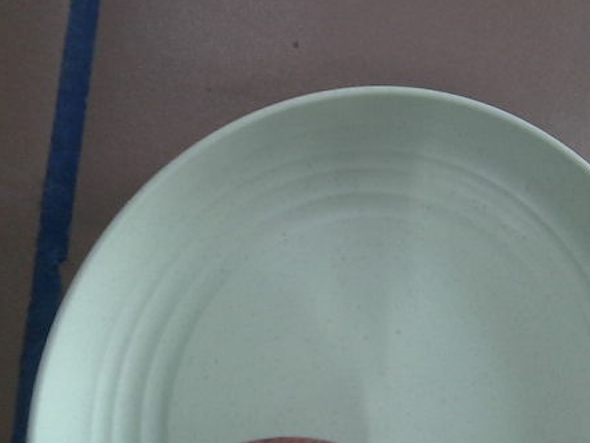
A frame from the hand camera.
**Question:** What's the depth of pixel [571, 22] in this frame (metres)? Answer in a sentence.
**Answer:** From the lens, pixel [571, 22] is about 0.261m away.

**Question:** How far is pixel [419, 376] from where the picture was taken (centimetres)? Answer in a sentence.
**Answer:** The camera is separated from pixel [419, 376] by 22.1cm.

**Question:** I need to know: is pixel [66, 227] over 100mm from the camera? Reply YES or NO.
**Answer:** YES.

